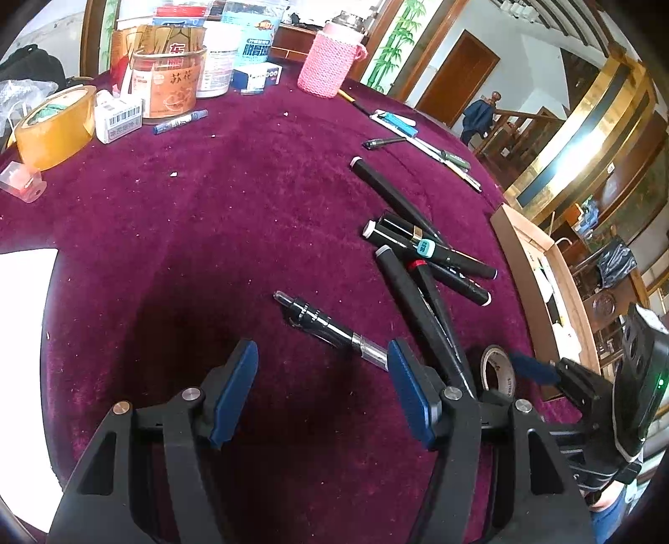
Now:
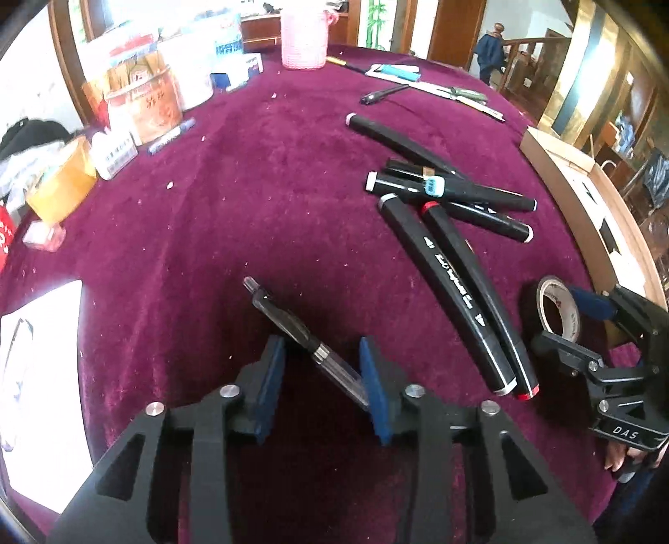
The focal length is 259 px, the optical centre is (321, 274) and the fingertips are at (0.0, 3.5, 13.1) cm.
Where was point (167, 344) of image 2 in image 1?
[160, 345]
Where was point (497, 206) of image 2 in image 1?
[466, 272]
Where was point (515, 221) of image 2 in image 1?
[478, 287]
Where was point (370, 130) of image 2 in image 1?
[371, 178]
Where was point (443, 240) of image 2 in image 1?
[427, 296]
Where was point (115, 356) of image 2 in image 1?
[93, 347]
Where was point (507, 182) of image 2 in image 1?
[474, 249]
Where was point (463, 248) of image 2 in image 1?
[439, 305]
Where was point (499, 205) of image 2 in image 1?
[468, 271]
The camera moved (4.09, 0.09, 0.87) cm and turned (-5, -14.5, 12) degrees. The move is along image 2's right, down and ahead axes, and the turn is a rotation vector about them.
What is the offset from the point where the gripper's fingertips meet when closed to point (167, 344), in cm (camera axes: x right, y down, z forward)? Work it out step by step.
In image 1: (160, 345)
Lens distortion: large, but it has little effect on this depth
Corrected for the turn = (160, 345) rotated by (5, 14.5, -12) degrees = (255, 337)
Disparity in x = 255 − 167 = 88 px
Pixels from centre = 255 − 321 = -66 px
Depth = (focal length × move right − pixels from centre × move ahead) ÷ disparity = (259 × 4.09 − (-66) × 0.87) ÷ 88 = (1059.31 − (-57.42)) ÷ 88 = 1116.73 ÷ 88 = 12.7 cm
Right of the camera ≈ -8.9 cm
Down from the camera ≈ 4.0 cm
Offset = (right, down, depth) − fingertips = (-8.9, 4.0, 12.7) − (0.0, 3.5, 13.1) = (-8.9, 0.5, -0.4) cm
Is that point where the fingertips would close? no
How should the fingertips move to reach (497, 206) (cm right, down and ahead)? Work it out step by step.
In image 1: (466, 272)
Lens distortion: too large to triangulate
Estimated depth ≈ 16.8 cm
Right of the camera ≈ 14.3 cm
Down from the camera ≈ -5.5 cm
Offset = (right, down, depth) − fingertips = (14.3, -5.5, 16.8) − (0.0, 3.5, 13.1) = (14.3, -9.0, 3.7) cm
Is that point where the fingertips would close? no
